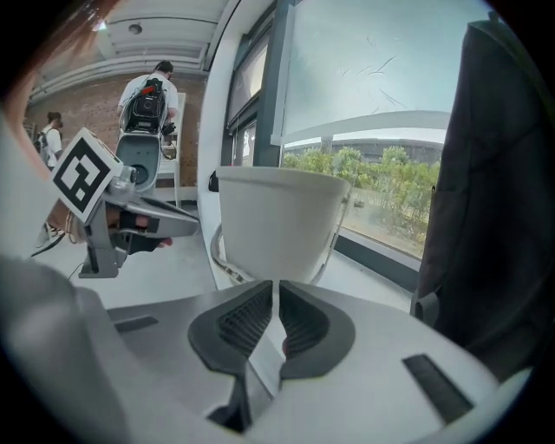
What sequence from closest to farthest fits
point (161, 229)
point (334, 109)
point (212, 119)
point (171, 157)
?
point (161, 229), point (334, 109), point (212, 119), point (171, 157)

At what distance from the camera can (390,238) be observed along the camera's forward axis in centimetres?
29.7

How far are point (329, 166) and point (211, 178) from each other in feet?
4.04

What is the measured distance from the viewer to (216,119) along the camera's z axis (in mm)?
1139

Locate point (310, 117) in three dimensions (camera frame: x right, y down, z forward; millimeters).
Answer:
(140, -420, 453)

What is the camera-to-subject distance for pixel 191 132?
1.77 metres

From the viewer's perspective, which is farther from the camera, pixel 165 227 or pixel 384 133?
pixel 384 133

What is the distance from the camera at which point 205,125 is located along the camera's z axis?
110.5cm

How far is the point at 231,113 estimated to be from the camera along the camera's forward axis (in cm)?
110.5

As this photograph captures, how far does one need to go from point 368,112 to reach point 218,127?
1447mm

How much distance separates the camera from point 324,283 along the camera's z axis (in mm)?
263

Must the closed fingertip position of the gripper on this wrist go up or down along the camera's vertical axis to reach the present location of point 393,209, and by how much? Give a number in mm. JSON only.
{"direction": "up", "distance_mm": 79}

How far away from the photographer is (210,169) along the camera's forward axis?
1294 millimetres

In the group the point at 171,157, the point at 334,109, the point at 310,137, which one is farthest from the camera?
the point at 171,157

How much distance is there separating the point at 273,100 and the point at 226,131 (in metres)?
0.93

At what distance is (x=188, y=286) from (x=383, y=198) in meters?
0.91

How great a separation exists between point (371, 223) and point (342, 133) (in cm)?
30.4

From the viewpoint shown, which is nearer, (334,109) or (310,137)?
(334,109)

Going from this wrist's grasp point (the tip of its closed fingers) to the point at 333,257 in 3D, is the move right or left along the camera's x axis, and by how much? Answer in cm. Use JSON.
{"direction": "right", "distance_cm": 16.4}

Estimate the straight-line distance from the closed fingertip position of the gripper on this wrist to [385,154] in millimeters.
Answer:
429

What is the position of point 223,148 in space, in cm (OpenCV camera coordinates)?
(-57.4, -76.5, 127.0)

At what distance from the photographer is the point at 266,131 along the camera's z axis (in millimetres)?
570

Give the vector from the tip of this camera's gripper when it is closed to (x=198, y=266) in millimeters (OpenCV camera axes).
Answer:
(-480, 246, 615)

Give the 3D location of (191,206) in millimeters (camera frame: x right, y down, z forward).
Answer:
(-1456, -208, 2015)

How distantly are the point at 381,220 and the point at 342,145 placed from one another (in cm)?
27.7

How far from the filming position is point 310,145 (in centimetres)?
49.6

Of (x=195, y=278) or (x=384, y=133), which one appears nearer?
(x=384, y=133)
